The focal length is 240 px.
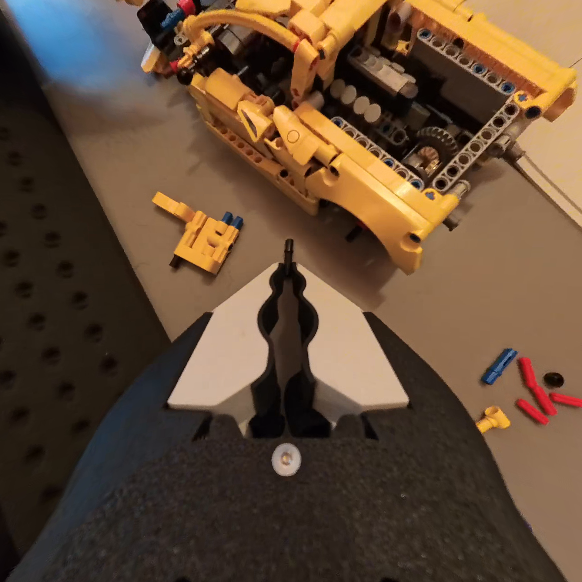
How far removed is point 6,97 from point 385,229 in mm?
263

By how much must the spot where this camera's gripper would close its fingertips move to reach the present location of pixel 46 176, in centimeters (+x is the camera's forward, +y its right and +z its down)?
(0.3, -15.5, -5.8)

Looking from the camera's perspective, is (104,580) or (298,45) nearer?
(104,580)

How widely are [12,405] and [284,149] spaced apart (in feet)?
0.635

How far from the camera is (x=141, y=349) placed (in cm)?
13.9

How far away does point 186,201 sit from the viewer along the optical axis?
0.547 ft

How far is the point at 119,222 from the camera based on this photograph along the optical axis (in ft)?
0.550

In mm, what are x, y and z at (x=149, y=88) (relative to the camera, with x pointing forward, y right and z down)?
(181, -105, -150)

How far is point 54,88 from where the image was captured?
7.31 inches

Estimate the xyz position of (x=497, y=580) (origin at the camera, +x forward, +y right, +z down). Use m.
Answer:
(0.036, 0.031, 0.043)

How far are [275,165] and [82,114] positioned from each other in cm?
15.7

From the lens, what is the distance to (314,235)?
0.157m

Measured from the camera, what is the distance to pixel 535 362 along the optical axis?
13.8 centimetres

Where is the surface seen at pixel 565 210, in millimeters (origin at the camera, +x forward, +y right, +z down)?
(147, 165, -48)

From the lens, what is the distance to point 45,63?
189 millimetres

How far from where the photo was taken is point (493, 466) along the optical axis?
5.2 cm

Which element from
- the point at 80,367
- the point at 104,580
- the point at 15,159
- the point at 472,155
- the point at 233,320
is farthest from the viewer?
the point at 15,159

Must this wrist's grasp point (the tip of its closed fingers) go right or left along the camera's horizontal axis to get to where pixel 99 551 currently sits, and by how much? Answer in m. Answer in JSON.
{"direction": "left", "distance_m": 0.030}

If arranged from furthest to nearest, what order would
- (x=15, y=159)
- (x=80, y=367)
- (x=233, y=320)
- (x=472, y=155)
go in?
1. (x=15, y=159)
2. (x=80, y=367)
3. (x=472, y=155)
4. (x=233, y=320)

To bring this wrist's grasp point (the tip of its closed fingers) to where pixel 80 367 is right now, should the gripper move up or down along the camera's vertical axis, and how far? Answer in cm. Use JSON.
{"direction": "down", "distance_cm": 5.6}

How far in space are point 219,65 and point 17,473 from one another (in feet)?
0.781

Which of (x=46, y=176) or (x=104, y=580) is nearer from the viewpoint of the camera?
(x=104, y=580)

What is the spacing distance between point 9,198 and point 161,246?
91 millimetres

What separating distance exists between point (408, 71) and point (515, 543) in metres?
0.195

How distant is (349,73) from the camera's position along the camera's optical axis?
0.127 meters

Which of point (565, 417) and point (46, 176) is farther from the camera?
point (46, 176)

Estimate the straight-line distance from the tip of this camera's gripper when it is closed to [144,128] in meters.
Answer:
0.148
